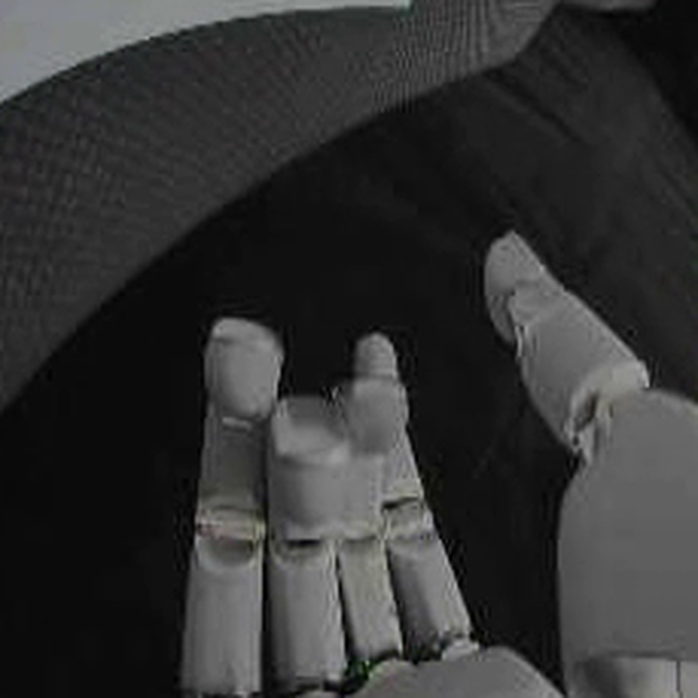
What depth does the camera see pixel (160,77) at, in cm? 20.7 cm
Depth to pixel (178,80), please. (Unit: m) 0.219 m
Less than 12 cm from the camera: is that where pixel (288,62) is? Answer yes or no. no
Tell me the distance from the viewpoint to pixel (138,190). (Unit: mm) 250 mm
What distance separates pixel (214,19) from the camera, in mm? 205 mm
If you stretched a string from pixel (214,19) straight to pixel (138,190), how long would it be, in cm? 9.4 cm
